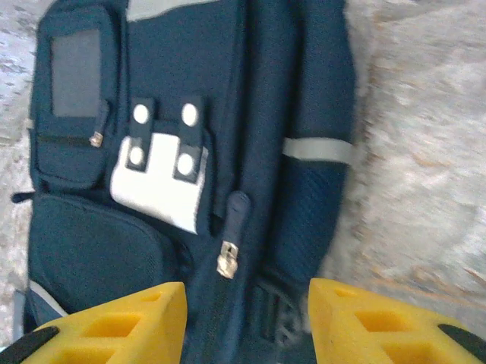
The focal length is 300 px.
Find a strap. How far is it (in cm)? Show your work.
Location: (316, 149)
Opposite edges: (284, 146), (352, 152)
Span in the image = √((352 - 284)² + (152 - 146)²) = 68 px
Actual span ≈ 3.6 cm
Depth = focal length · actual span / span in the image = 300 · 3.6 / 68 = 15.9 cm
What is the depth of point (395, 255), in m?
0.172
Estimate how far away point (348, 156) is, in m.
0.155
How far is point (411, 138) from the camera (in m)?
0.170
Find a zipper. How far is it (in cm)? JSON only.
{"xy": [238, 208], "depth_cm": 16.8}
